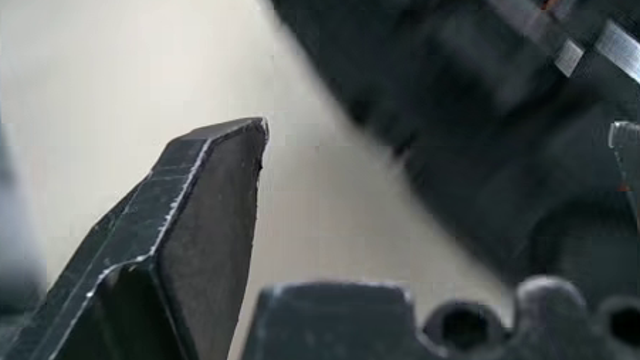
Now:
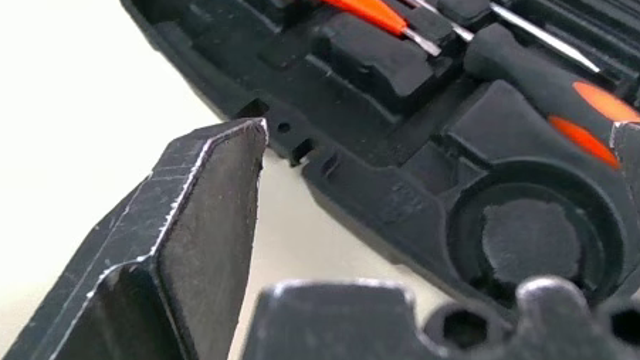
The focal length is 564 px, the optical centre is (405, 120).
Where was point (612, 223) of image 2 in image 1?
out of view
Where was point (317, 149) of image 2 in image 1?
[420, 141]
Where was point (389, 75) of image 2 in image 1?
[495, 83]
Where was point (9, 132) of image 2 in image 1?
[153, 81]
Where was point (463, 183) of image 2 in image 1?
[552, 195]
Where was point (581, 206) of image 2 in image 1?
out of view
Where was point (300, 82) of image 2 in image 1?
[410, 72]
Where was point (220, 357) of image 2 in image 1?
on the gripper
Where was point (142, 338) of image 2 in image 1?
on the gripper
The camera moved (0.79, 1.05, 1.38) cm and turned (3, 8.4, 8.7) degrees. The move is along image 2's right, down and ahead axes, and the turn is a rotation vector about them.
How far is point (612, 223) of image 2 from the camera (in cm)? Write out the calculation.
In image 1: out of view, so can't triangulate
Depth by eye ≈ 18.5 cm
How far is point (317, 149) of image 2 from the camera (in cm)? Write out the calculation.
In image 1: (420, 141)
Lens distortion: small
Corrected for the turn = (420, 141) rotated by (-3, -8.4, -8.7) degrees = (343, 175)
Parallax in x = 343 - 317 = 26 px
Pixels from centre = 343 - 405 = -62 px
Depth = (focal length * move right - pixels from centre * move ahead) / parallax = (564 * 0.79 - (-62) * 1.38) / 26 = (445.56 - (-85.56)) / 26 = 531.12 / 26 = 20.4 cm
